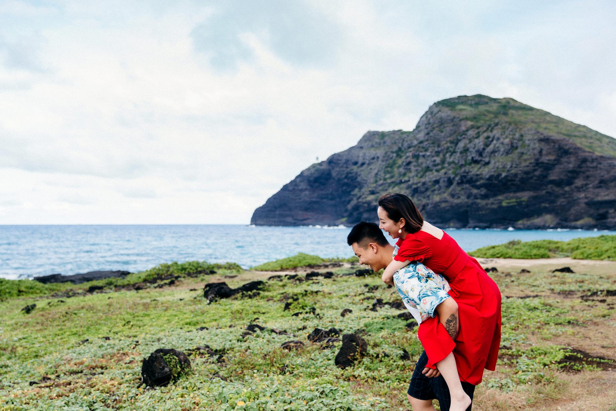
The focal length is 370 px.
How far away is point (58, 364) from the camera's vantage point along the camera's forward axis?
9531mm

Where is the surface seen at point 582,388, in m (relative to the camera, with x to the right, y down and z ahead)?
(4.97, 3.32, 6.64)

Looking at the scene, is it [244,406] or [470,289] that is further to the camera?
[244,406]

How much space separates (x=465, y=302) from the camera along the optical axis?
3.09 meters

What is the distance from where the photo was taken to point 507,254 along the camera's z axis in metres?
30.0

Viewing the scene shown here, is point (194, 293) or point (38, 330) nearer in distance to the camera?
point (38, 330)

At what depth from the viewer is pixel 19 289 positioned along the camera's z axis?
2494 cm

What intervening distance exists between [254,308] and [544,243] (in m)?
28.0

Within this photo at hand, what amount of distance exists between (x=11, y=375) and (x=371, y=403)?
8.64 m

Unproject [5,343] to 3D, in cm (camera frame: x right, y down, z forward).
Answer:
(-976, 445, 1181)

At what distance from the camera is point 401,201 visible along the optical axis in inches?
132

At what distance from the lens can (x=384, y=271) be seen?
3.46 meters

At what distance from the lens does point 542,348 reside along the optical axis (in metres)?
8.62

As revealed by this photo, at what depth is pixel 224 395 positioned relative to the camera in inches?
243

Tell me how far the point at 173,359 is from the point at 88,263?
54.1 metres

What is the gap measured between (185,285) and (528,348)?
69.9 feet

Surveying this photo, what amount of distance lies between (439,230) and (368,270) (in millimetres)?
21237

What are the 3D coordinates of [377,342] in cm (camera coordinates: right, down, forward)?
(176, 348, 930)

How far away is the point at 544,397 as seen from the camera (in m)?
6.38

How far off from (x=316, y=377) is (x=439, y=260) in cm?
539

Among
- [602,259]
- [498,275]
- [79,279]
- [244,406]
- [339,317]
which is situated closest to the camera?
[244,406]

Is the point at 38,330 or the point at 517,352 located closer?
the point at 517,352

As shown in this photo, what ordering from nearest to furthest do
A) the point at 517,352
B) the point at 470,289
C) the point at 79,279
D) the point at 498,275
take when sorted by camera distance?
1. the point at 470,289
2. the point at 517,352
3. the point at 498,275
4. the point at 79,279
